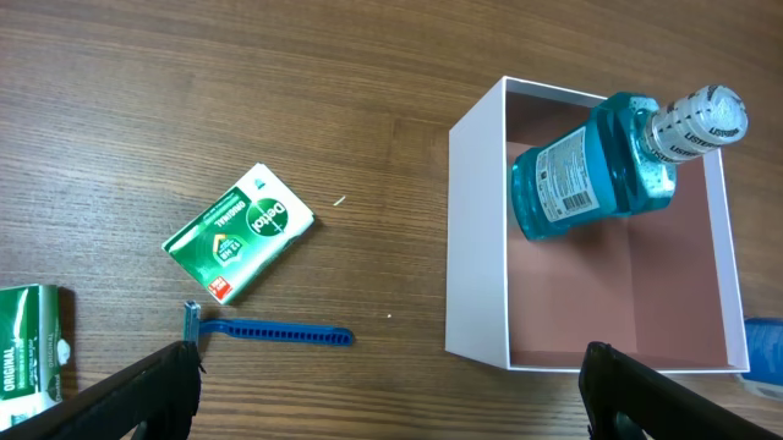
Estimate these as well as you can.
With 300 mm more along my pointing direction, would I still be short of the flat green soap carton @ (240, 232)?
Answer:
no
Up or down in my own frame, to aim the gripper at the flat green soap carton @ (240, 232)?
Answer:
down
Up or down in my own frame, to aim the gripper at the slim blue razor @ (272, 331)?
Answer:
down
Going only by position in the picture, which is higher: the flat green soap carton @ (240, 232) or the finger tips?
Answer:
the flat green soap carton @ (240, 232)
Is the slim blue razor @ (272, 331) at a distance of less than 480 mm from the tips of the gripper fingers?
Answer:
yes
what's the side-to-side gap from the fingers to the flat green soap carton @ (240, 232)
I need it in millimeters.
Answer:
left 101 mm
